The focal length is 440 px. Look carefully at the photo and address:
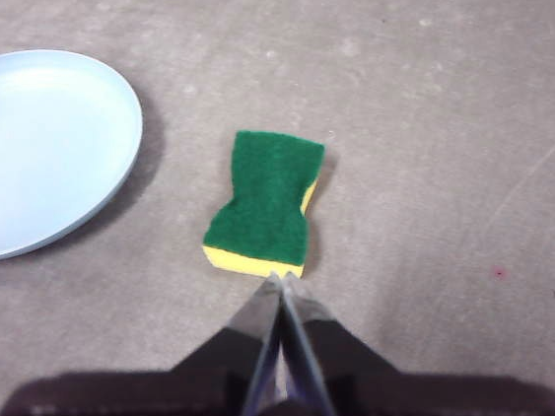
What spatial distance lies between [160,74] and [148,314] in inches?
9.06

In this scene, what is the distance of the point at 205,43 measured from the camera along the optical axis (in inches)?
17.24

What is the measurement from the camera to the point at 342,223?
0.33 metres

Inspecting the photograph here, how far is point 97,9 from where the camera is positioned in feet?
1.53

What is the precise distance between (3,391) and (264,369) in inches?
10.00

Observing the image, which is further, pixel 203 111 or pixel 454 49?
pixel 454 49

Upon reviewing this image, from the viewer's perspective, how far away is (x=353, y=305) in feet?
0.98

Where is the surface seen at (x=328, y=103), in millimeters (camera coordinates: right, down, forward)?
(46, -94, 396)

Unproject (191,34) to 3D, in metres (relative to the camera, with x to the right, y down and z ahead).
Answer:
(-0.086, -0.173, 0.444)

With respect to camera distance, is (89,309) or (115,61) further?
(115,61)

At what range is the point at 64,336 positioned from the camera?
29.2 cm

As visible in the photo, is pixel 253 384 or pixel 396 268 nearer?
pixel 253 384

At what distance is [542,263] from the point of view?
31.4 cm

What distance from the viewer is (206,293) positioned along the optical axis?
30.6cm

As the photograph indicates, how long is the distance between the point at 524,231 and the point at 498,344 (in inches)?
3.59

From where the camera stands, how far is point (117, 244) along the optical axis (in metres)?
0.33

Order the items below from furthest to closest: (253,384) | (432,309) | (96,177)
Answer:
(96,177), (432,309), (253,384)

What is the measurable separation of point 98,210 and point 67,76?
0.15m

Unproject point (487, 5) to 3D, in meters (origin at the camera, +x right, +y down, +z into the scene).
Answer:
(0.221, -0.214, 0.464)

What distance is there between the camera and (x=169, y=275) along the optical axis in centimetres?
31.3

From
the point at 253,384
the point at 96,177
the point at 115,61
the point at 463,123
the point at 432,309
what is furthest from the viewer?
the point at 115,61

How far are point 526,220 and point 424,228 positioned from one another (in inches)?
3.05

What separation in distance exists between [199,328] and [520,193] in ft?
0.86
